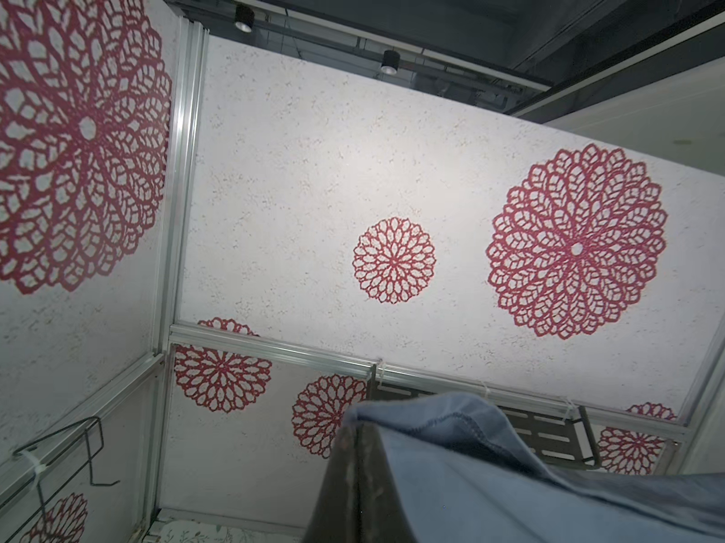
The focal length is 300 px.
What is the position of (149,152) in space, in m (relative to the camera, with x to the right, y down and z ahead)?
(-0.319, -0.168, 0.461)

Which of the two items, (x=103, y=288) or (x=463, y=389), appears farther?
(x=463, y=389)

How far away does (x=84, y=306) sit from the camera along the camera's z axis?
0.399 m

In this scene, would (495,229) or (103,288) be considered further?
(495,229)

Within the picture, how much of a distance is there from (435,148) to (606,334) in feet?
1.679

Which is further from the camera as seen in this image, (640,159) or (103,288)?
(640,159)

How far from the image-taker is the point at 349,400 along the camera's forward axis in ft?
2.272

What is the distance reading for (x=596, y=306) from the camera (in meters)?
0.615

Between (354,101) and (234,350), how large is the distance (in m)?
0.523

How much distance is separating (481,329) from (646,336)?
0.346m

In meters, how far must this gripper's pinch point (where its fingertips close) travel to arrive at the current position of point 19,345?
0.432

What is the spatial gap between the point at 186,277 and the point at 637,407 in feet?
3.299

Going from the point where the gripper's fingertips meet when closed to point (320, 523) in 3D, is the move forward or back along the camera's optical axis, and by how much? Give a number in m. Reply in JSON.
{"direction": "back", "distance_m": 0.035}

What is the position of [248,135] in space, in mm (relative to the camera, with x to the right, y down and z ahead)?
(-211, -237, 568)

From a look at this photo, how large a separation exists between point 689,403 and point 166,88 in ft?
3.820

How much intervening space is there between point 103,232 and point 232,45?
364mm

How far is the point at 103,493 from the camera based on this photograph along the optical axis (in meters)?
0.528

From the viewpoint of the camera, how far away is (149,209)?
49.1cm

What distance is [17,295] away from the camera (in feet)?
1.028

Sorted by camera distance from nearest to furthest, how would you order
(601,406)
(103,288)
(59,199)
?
(59,199) < (103,288) < (601,406)

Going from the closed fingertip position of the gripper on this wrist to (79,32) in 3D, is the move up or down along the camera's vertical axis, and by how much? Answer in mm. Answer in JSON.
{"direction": "up", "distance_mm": 282}

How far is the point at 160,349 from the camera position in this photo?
0.599m

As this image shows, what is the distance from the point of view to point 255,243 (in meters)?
0.614

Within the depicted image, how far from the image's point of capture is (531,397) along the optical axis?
0.642m

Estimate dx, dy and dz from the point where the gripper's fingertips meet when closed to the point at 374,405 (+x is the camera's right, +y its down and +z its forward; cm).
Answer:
(0.4, 0.7, 4.3)

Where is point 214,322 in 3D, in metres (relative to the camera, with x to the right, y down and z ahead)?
(-0.315, 0.102, 0.656)

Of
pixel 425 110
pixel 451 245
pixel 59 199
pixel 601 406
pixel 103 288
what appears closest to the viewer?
pixel 59 199
